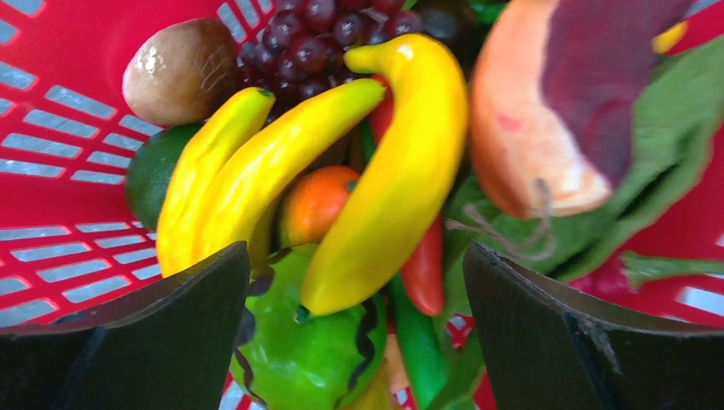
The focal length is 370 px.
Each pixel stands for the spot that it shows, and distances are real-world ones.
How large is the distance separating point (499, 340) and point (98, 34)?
8.49 inches

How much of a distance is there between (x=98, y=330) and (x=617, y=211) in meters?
0.179

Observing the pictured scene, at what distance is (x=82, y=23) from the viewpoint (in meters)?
0.165

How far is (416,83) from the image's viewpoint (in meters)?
0.181

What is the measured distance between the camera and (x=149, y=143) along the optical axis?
242 mm

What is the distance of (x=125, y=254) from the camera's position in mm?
228

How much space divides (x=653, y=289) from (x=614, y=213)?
50mm

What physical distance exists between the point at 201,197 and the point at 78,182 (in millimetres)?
98

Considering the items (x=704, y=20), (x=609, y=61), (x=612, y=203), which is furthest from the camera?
(x=704, y=20)

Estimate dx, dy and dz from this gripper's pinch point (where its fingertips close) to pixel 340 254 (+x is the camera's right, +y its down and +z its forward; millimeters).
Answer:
(-7, 4, 10)

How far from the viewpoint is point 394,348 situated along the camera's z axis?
20.1cm

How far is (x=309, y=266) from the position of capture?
0.543 feet

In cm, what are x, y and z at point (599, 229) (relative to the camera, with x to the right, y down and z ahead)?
(10.1, 1.0, 15.4)

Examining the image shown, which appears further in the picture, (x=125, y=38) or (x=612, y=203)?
(x=125, y=38)

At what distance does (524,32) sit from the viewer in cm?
18.7

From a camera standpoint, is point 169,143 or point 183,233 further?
point 169,143

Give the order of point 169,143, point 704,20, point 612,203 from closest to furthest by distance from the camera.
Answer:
1. point 612,203
2. point 169,143
3. point 704,20

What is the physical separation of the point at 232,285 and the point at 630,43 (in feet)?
0.730

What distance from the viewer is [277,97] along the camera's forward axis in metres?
0.247

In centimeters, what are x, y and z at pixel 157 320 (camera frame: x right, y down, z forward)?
(-4.4, 2.5, 8.0)

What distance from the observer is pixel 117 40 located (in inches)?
7.21

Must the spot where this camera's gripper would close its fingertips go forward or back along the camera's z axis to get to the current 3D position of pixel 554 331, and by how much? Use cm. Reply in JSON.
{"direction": "back", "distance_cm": 7.0}

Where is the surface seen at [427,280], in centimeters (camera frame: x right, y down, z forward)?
(3.2, 3.5, 17.5)

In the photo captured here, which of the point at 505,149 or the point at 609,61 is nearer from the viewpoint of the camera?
the point at 505,149

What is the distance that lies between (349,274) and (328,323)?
0.074ft

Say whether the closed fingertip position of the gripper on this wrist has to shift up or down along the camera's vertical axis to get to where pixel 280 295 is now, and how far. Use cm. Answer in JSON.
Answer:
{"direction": "down", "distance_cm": 2.1}

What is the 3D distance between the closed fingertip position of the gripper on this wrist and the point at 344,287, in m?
0.022
